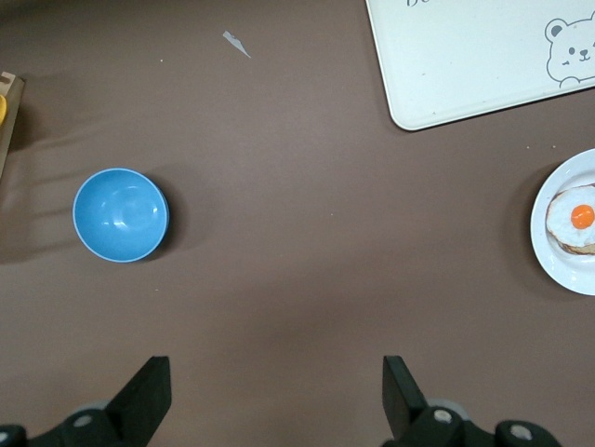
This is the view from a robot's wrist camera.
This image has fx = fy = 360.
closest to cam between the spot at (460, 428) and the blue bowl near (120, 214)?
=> spot at (460, 428)
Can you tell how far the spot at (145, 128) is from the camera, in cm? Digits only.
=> 54.8
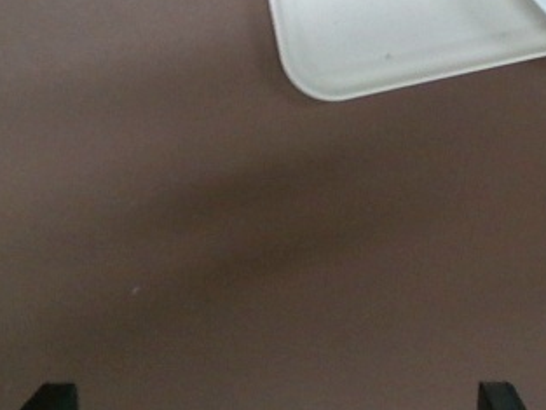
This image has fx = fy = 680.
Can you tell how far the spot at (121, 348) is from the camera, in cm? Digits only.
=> 45.4
